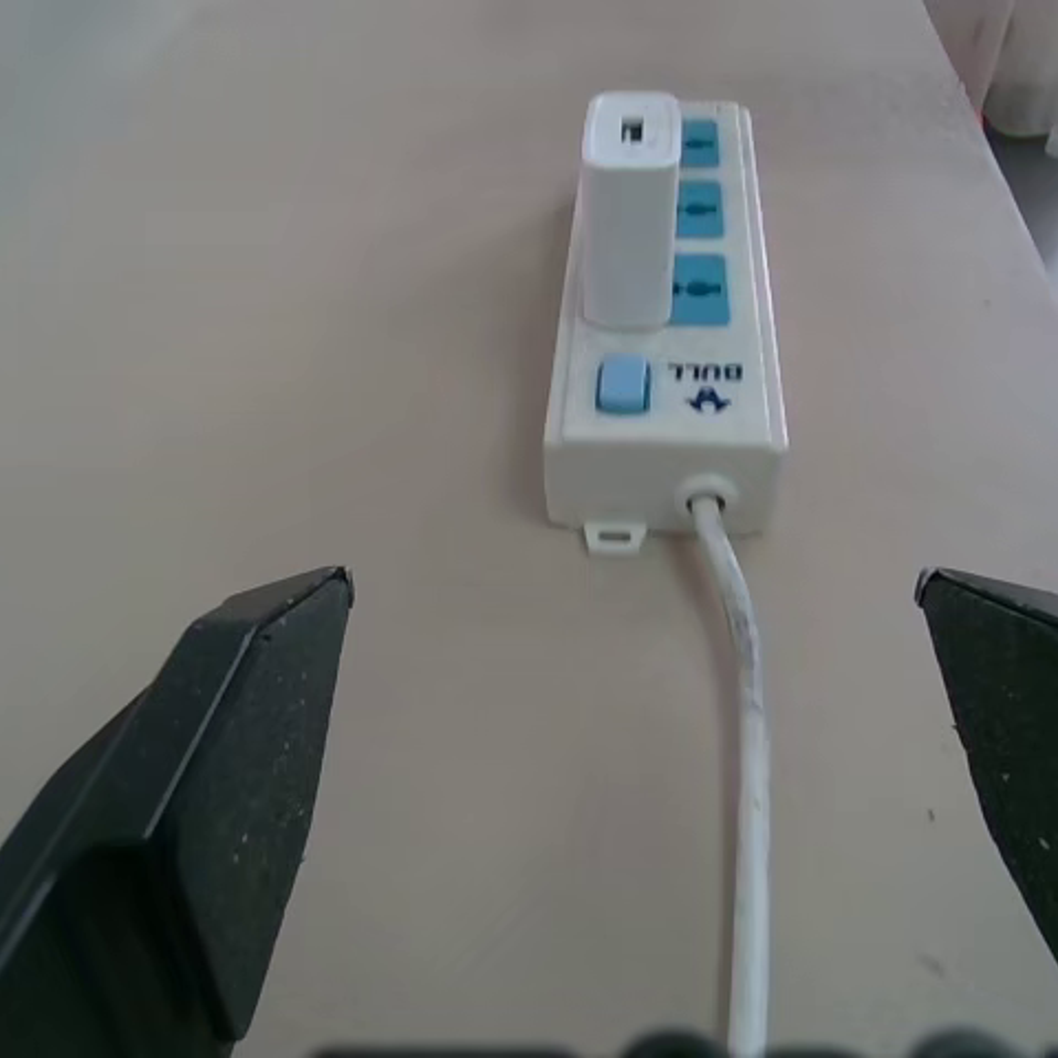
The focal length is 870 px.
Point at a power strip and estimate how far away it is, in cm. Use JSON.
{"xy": [666, 413], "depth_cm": 19.7}
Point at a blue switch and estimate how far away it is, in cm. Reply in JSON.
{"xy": [622, 386], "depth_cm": 19.9}
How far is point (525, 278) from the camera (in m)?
0.292
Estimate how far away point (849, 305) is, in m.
0.278
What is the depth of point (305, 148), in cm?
35.7
